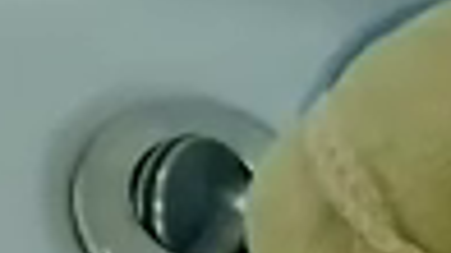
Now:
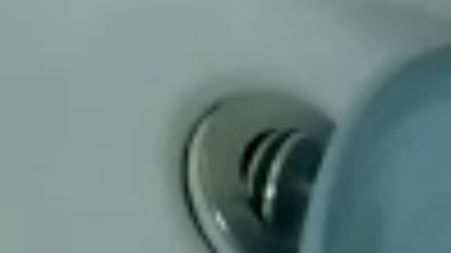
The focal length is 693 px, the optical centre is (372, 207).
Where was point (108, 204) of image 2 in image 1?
out of view
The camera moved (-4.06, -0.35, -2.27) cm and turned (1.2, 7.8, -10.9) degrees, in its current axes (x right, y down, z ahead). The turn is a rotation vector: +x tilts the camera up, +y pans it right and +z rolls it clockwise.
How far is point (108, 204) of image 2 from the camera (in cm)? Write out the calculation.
In image 1: out of view, so can't triangulate
Depth ~ 14.1 cm
